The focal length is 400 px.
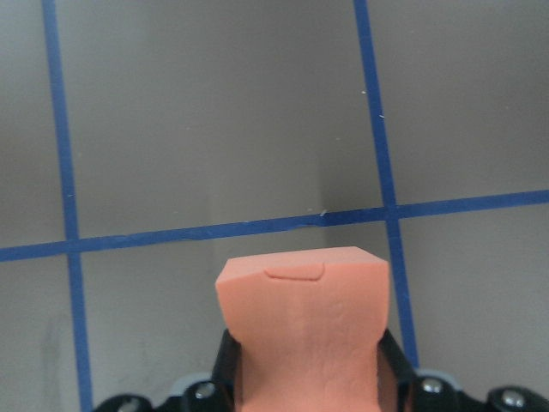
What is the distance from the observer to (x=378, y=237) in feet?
0.96

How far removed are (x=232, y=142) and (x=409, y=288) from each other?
0.17m

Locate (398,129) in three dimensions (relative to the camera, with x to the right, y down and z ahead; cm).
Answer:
(9.1, -5.8, 29.5)

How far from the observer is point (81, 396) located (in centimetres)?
28.7

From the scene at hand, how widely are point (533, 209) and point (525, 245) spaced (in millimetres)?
28

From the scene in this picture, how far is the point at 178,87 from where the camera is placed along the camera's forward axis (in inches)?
11.72

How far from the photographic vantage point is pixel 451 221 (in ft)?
0.96

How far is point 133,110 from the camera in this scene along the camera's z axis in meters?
0.30

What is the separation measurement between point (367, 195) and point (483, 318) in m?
0.12

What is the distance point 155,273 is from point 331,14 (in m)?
0.23

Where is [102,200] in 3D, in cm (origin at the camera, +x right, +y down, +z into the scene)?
(-12.8, -0.5, 29.4)

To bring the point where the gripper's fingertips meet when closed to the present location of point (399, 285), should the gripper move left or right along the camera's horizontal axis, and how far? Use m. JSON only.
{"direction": "right", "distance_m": 0.078}

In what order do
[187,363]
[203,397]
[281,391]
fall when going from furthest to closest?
[187,363], [281,391], [203,397]

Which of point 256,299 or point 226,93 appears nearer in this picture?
point 256,299

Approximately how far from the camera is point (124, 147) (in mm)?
296

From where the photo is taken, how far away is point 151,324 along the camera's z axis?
11.38 inches

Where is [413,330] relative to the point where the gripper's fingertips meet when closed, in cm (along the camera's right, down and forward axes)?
(8.8, 3.1, 12.8)

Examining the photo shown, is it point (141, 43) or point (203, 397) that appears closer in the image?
point (203, 397)

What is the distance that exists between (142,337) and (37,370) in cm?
8.1

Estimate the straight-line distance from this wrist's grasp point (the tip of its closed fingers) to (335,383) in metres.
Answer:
0.03

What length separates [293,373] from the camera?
135 mm

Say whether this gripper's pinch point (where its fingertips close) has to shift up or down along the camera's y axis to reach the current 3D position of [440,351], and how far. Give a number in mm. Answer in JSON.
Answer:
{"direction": "down", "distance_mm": 46}

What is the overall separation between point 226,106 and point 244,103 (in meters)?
0.01

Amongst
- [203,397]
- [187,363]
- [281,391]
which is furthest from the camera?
[187,363]

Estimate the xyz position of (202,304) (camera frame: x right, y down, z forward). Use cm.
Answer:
(-5.3, 7.0, 29.0)

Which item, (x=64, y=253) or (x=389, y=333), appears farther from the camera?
(x=64, y=253)

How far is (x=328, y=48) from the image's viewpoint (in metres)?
0.30
